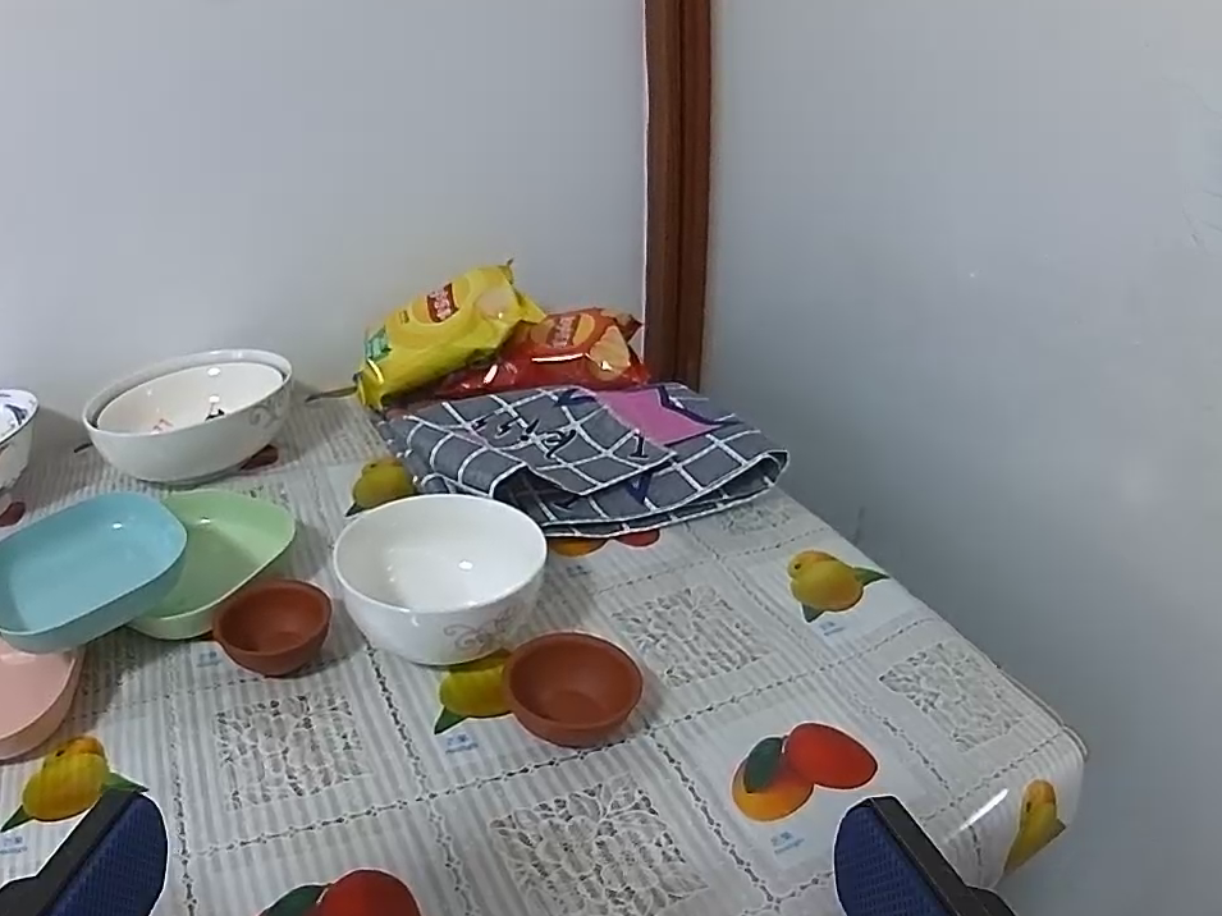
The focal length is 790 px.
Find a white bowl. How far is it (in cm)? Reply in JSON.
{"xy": [439, 576], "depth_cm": 49.4}
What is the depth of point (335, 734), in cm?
41.3
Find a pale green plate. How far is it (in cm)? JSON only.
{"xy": [233, 530], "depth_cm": 56.9}
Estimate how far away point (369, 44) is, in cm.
63.8
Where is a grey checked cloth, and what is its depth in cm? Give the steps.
Position in the image: (617, 461)
Opposite edges: (409, 470), (785, 453)
Size in the image = sqrt((785 - 409)^2 + (470 - 453)^2) = 376 px
Actual size ≈ 28.8 cm
Distance = focal length * actual size / size in the image = 790 * 28.8 / 376 = 60.5 cm
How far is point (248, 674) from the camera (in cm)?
45.4
